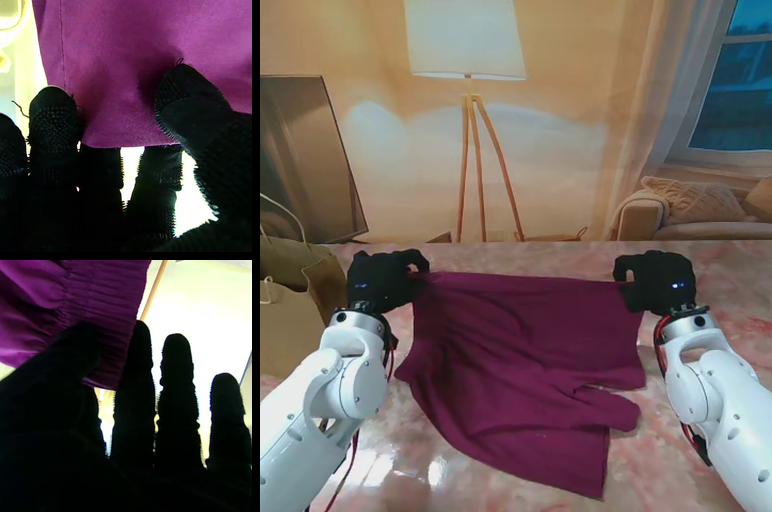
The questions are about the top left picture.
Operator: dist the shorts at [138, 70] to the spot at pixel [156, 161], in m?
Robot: 0.055 m or so.
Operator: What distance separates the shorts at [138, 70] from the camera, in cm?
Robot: It's roughly 9.9 cm from the lens.
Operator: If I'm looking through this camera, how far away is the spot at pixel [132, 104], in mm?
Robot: I'd say 103 mm.
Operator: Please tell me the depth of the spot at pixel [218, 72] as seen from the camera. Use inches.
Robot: Close to 4.9 in.
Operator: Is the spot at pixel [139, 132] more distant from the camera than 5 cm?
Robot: Yes
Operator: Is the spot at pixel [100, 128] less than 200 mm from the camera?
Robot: Yes
